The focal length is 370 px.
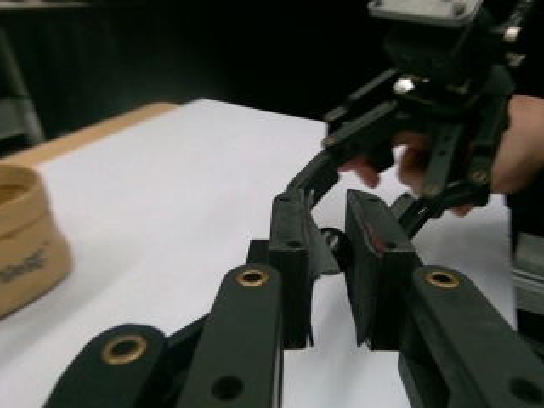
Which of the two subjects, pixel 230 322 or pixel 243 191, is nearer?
pixel 230 322

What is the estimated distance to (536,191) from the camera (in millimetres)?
248

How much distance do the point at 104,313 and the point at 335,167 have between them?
18.3 centimetres

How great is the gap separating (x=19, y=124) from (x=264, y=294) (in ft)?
6.512

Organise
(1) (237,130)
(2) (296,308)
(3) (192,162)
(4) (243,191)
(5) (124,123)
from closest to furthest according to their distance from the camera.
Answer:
(2) (296,308), (4) (243,191), (3) (192,162), (1) (237,130), (5) (124,123)

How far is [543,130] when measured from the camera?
0.222 metres

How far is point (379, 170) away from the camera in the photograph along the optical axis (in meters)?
0.251

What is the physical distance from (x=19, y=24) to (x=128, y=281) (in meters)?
1.180

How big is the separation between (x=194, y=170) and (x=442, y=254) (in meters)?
0.280

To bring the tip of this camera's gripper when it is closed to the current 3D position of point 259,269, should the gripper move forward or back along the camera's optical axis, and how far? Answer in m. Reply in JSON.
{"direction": "back", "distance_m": 0.039}

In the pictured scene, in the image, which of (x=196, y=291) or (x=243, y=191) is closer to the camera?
(x=196, y=291)

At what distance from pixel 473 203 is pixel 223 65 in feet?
4.767

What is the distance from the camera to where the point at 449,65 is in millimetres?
180

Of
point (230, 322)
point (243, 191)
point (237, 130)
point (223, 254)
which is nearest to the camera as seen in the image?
point (230, 322)

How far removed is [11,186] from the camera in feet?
0.895

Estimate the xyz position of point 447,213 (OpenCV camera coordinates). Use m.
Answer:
(0.179, 0.010, 0.366)

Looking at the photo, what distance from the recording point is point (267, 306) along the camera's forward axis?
0.062 metres

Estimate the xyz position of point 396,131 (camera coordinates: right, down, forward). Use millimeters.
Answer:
(78, -45, 226)

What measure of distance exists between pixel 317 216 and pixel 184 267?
0.133m

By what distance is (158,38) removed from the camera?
4.801 feet

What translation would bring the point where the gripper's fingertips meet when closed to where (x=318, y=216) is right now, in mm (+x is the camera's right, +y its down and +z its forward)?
(30, 5, 242)

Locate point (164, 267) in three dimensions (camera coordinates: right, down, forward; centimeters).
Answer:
(-8.5, 5.0, 29.4)

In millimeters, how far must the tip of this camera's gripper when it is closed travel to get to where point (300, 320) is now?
39

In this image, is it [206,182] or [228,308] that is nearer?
[228,308]

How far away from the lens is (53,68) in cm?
199.1

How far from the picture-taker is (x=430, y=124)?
20.6 cm

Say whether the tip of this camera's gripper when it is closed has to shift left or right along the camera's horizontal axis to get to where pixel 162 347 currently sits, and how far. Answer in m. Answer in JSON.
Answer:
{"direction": "left", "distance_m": 0.031}
